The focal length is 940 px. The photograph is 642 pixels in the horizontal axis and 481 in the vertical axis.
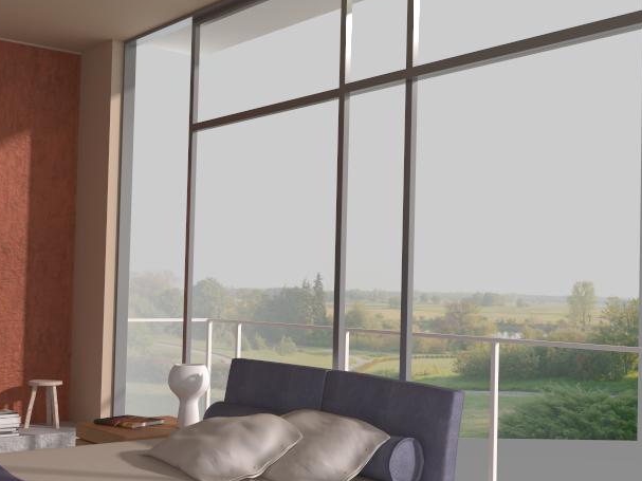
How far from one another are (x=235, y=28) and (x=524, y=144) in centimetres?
1809

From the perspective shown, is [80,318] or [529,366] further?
[529,366]

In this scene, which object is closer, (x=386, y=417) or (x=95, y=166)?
(x=386, y=417)

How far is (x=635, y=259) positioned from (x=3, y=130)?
19.3m

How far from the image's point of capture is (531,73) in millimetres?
23921

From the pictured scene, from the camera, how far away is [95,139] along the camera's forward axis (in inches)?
289

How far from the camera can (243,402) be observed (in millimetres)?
4805

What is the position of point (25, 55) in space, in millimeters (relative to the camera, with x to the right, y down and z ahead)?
(-2225, -1401, 7386)

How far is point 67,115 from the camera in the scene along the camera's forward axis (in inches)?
298

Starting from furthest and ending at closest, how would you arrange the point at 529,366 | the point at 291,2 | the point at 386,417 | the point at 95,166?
the point at 529,366 → the point at 95,166 → the point at 291,2 → the point at 386,417

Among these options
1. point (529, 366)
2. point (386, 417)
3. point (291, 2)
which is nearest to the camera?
point (386, 417)

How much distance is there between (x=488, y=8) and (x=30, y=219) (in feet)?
61.9

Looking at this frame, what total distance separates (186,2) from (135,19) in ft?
1.97

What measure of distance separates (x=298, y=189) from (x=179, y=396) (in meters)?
19.1

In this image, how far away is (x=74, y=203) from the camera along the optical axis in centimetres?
757

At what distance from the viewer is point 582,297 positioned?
23.5 m

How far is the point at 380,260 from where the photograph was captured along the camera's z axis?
2388cm

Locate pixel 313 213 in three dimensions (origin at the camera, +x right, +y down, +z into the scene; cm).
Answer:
(-18, -70, 2404)

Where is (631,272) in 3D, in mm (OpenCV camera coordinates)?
(7980, 810, 23497)

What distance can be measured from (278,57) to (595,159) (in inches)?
337

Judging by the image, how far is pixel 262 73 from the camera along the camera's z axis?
79.8ft

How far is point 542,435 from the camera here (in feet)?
76.7

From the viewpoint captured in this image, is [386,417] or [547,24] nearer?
[386,417]
